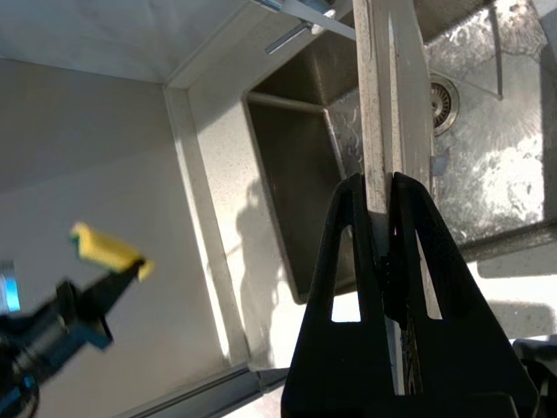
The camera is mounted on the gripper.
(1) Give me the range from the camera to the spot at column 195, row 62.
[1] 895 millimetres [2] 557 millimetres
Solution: 1
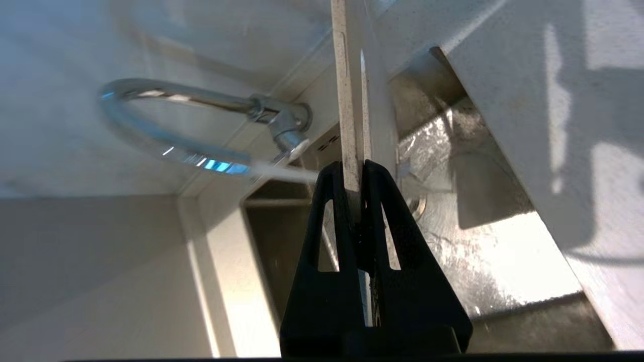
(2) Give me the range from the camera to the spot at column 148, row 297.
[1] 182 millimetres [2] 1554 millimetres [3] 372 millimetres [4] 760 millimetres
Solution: 4
